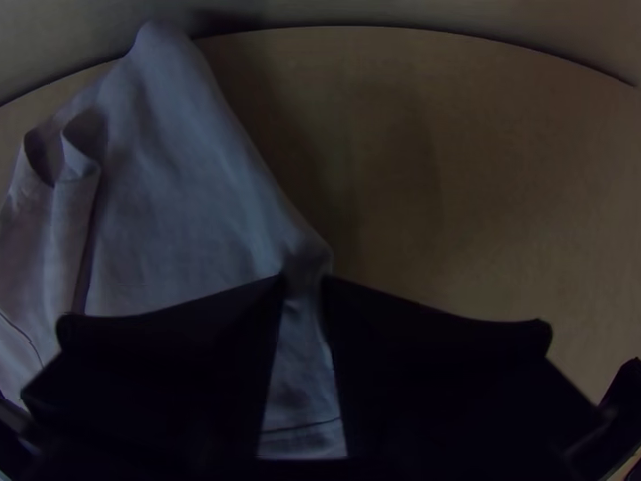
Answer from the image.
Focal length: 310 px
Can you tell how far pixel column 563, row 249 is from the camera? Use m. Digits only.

0.124

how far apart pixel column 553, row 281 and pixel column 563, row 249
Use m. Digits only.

0.018

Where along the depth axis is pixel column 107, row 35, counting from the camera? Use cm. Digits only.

10.9

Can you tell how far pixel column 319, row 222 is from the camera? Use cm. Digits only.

11.7

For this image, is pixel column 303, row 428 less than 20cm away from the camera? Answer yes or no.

yes

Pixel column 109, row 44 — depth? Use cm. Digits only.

11.6

